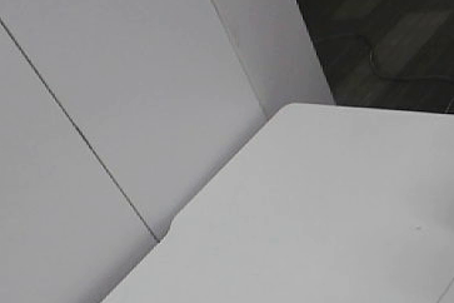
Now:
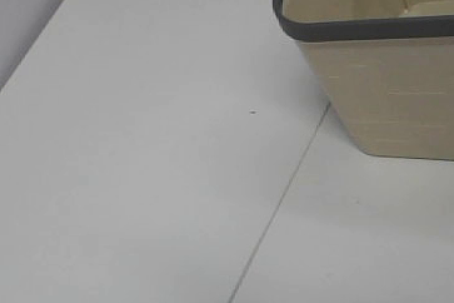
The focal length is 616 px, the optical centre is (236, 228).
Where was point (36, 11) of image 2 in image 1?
[236, 136]
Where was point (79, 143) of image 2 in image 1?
[264, 235]
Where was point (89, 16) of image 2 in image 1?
[280, 144]
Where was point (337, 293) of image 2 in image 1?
out of view
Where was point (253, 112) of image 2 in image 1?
[419, 227]
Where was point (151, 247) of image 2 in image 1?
out of view
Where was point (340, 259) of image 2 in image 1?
out of view
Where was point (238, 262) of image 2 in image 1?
out of view
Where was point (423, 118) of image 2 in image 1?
out of view
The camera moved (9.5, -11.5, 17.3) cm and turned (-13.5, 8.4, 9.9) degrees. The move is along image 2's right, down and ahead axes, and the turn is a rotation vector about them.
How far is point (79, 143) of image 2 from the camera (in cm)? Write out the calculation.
Match in image 1: (264, 235)
Lens distortion: small
With the camera's turn undone = (264, 235) rotated by (13.5, -8.4, -9.9) degrees = (161, 91)
Shift in x = 161 - 79 = 82 px
Pixels from centre = 161 - 236 = -75 px
Depth = (focal length × move right - pixels from centre × move ahead) / shift = (616 × 9.5 - (-75) × 17.3) / 82 = (5852 - (-1297.5)) / 82 = 7149.5 / 82 = 87.2 cm
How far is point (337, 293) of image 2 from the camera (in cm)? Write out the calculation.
Match in image 1: out of view, so can't triangulate
Depth ≈ 60.4 cm
